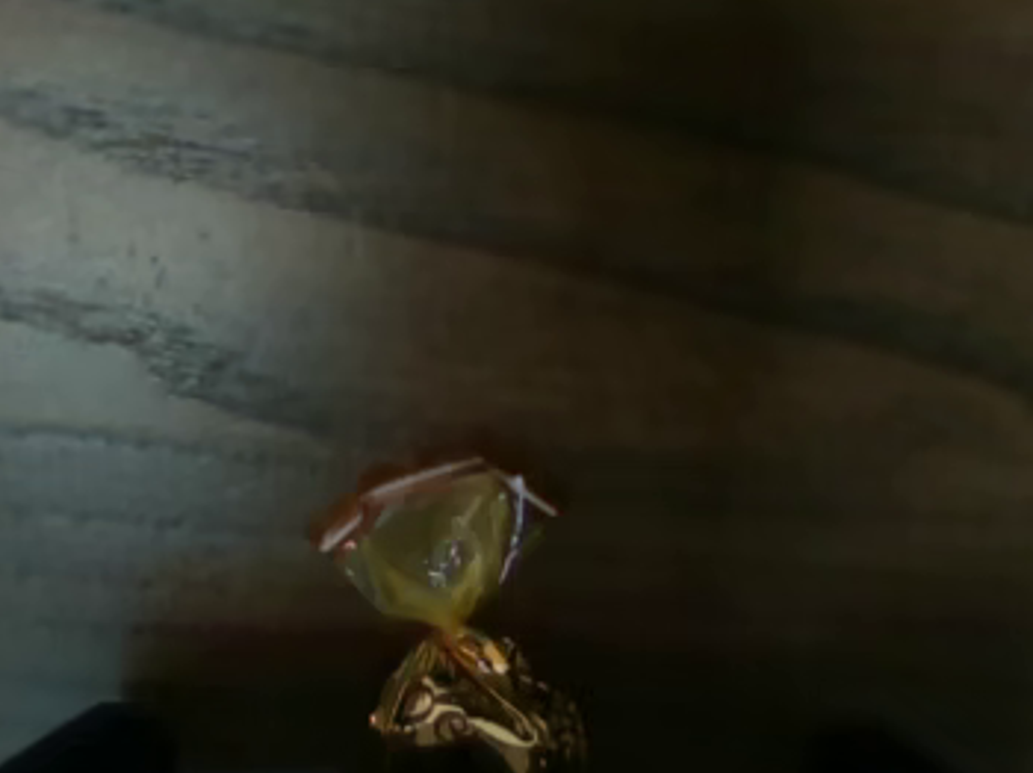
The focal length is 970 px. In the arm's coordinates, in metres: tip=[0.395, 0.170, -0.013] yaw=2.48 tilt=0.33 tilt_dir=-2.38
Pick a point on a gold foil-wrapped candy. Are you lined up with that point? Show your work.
Gold foil-wrapped candy: pixel (444, 739)
Spot straight below the gripper: (496, 714)
Gap right in the picture ~ -0.006 m
Gap up in the picture ~ 0.003 m
Picture right, in the arm's axes = (cos(yaw), sin(yaw)) = (cos(2.48), sin(2.48)) = (-0.789, 0.614)
Picture up, in the arm's axes = (-sin(yaw), cos(yaw)) = (-0.614, -0.789)
Move = gap right * picture right + gap up * picture up = -0.006 * (-0.789, 0.614) + 0.003 * (-0.614, -0.789) = (0.003, -0.006) m
Target = tip + move = (0.395, 0.170) + (0.003, -0.006) = (0.398, 0.164) m
Distance to move = sqrt(0.003**2 + (-0.006)**2) = 0.007 m
Lined up (within 0.02 m)? 0.007 < 0.02, so yes
